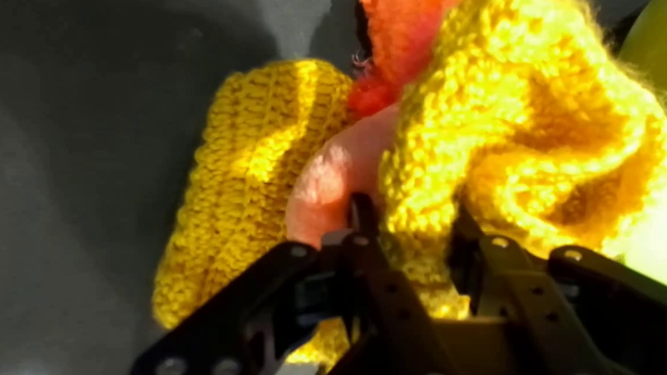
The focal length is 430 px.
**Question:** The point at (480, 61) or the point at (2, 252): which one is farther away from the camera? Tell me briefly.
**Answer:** The more distant is the point at (2, 252).

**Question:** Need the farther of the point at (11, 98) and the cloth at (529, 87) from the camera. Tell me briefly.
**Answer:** It's the point at (11, 98).

